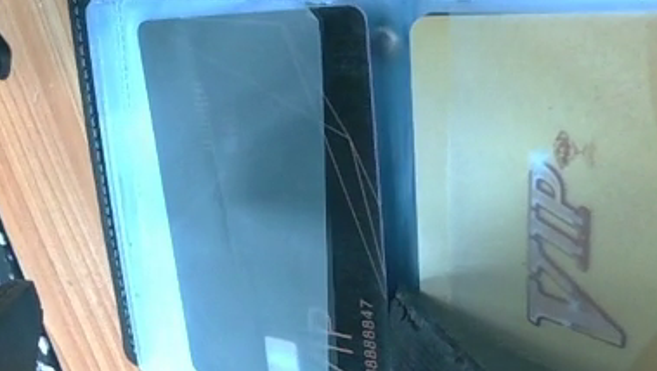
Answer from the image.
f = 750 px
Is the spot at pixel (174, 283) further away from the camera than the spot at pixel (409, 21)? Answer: yes
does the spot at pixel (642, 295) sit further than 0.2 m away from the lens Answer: no
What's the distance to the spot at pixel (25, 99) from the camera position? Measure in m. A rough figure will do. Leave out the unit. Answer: 0.19
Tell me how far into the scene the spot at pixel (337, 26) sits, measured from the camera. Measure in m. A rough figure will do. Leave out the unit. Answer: 0.13
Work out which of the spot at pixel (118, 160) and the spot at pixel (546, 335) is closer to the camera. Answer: spot at pixel (546, 335)
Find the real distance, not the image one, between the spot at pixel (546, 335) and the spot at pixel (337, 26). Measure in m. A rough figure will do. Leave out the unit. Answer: 0.06
